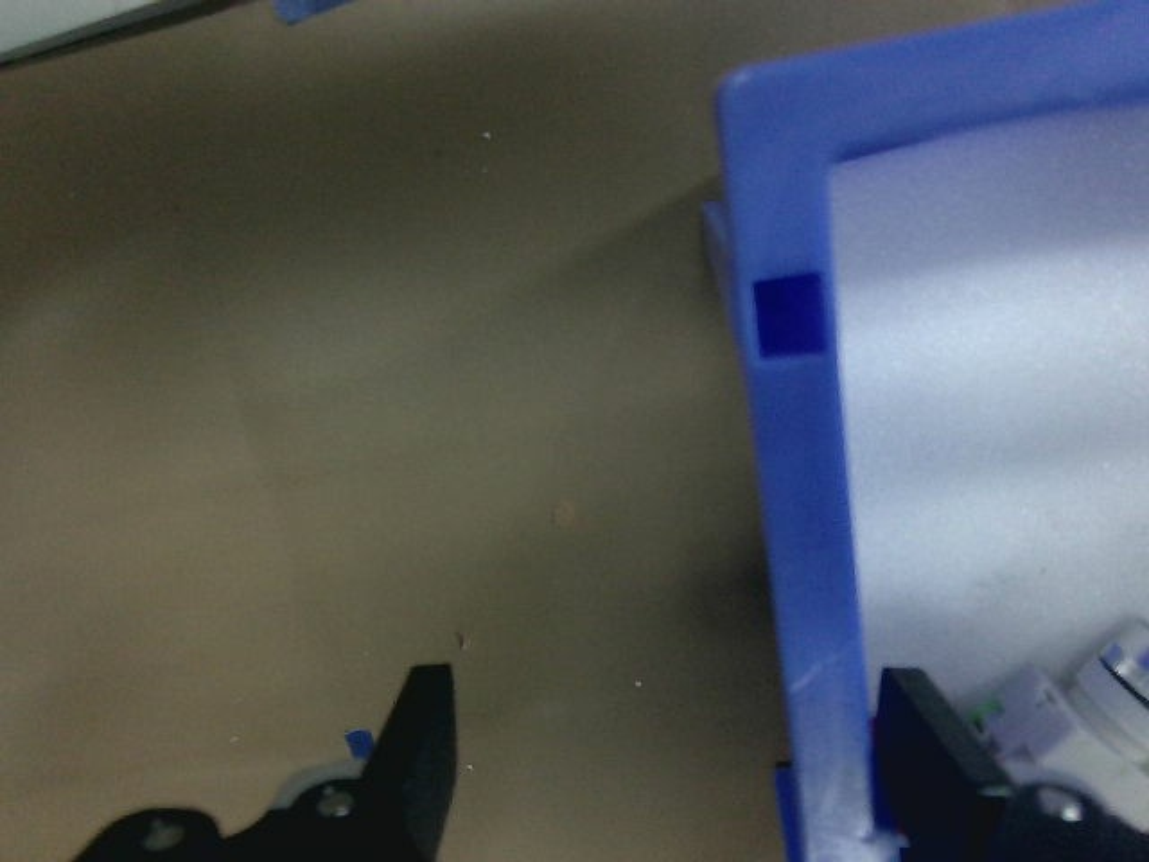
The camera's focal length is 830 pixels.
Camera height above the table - 241 millimetres.
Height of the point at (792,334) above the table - 133 millimetres.
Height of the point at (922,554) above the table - 21 millimetres.
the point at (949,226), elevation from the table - 18 millimetres.
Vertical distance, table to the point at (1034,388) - 19 millimetres.
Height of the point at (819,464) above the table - 132 millimetres.
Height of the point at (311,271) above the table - 0 millimetres.
